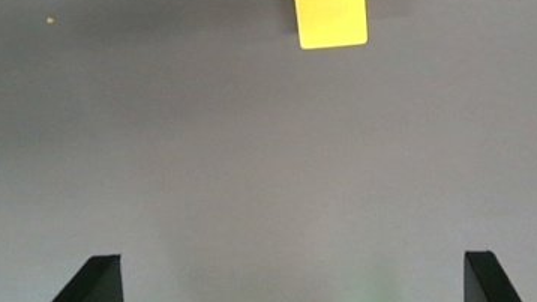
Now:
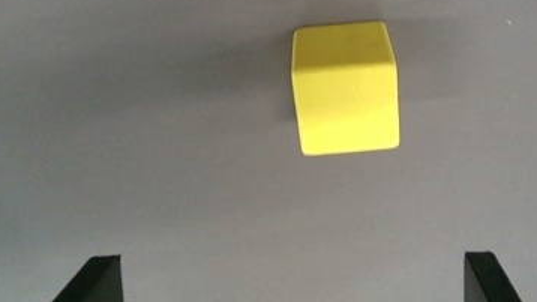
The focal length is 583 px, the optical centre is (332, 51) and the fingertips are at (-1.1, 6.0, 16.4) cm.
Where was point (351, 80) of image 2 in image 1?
out of view
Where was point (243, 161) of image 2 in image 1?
[258, 63]
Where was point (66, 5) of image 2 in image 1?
out of view
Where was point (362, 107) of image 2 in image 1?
[341, 12]
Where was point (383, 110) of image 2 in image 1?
[355, 14]
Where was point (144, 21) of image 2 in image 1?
out of view
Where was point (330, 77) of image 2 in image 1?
out of view
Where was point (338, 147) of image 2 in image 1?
[325, 43]
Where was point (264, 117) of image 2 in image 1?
[273, 30]
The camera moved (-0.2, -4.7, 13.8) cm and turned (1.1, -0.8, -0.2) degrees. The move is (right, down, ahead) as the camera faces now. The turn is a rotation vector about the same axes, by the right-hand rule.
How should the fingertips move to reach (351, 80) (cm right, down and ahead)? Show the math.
Same point in image 1: out of view, so can't triangulate
Depth ≈ 27.5 cm
Right of the camera = (x - centre x) * depth / focal length = (351 - 332) * 27.5 / 583 = 0.9 cm
Down from the camera = (y - centre y) * depth / focal length = (80 - 51) * 27.5 / 583 = 1.4 cm
Offset = (right, down, depth) - fingertips = (0.9, 1.4, 27.5) - (-1.1, 6.0, 16.4) = (2.0, -4.6, 11.1) cm
Between the fingers? no
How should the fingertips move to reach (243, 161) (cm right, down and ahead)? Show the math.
Same point in image 1: (258, 63)
Lens distortion: small
With the camera's turn undone = (258, 63) rotated by (-1.1, 0.8, 0.2) degrees = (266, 74)
Shift in y = 74 - 161 = -87 px
Pixels from centre = 74 - 51 = 23 px
Depth = (focal length * move down - pixels from centre * move ahead) / shift = (583 * (-4.7) - 23 * 13.8) / (-87) = (-2740.1 - 317.4) / (-87) = -3057.5 / (-87) = 35.1 cm
Right of the camera = (x - centre x) * depth / focal length = (243 - 332) * 35.1 / 583 = -5.4 cm
Down from the camera = (y - centre y) * depth / focal length = (161 - 51) * 35.1 / 583 = 6.6 cm
Offset = (right, down, depth) - fingertips = (-5.4, 6.6, 35.1) - (-1.1, 6.0, 16.4) = (-4.3, 0.6, 18.7) cm
Between the fingers? no
